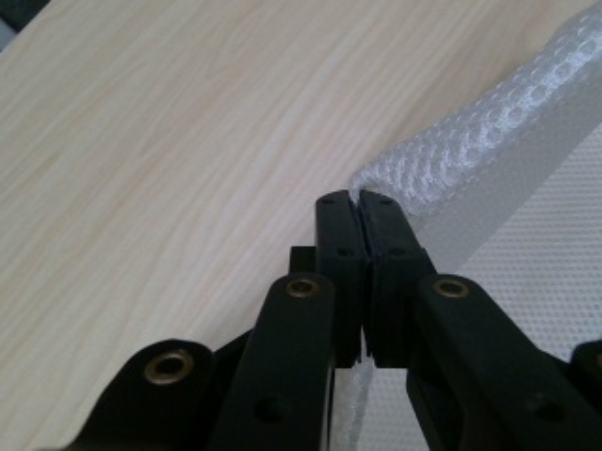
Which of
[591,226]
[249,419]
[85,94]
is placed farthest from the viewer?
[85,94]

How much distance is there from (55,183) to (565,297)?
0.333 metres

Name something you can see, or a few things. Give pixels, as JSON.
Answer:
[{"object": "mesh", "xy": [529, 85]}]

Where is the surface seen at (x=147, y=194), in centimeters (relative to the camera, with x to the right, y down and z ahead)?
(-10.2, -2.1, 27.9)

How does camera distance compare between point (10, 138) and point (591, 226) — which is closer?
point (591, 226)

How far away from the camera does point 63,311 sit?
26.8cm

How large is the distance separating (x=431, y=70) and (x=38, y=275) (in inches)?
11.50

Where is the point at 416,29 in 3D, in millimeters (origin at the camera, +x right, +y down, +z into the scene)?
(79, -134, 273)

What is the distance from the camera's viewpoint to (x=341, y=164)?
25.8cm

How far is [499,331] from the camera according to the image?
2.38 inches

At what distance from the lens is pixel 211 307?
25.2 centimetres

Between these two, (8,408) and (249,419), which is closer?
(249,419)

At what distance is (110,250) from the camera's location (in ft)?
0.897

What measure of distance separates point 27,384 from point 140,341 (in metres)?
0.076

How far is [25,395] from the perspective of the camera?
10.18 inches

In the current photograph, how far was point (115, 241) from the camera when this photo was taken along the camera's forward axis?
0.274 metres

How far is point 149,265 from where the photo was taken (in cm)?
26.6

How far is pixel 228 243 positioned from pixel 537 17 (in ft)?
0.819
